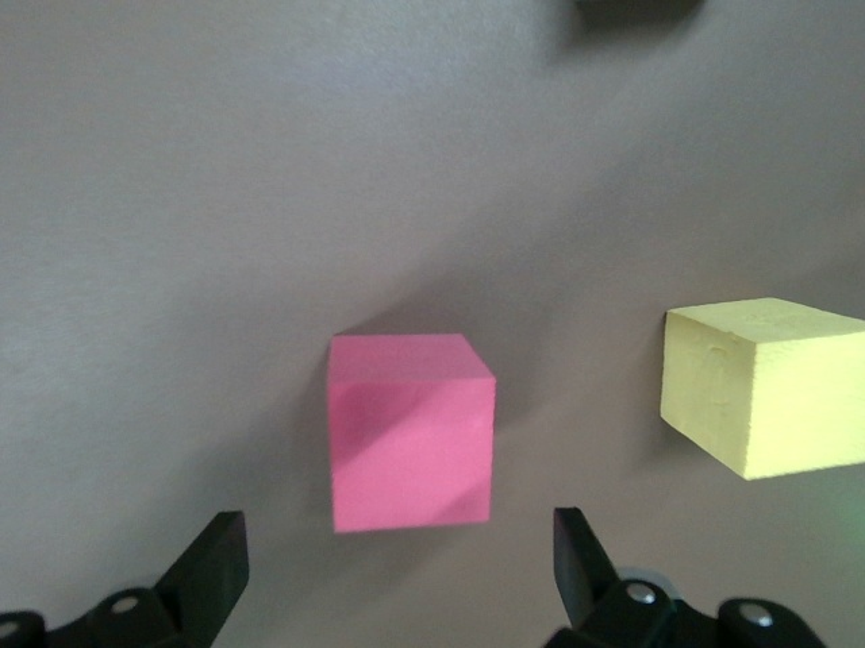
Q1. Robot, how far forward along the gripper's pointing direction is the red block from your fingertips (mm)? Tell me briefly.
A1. Roughly 19 millimeters.

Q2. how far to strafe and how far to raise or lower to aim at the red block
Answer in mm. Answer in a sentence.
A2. Shift 3 millimeters to the right and 22 millimeters up.

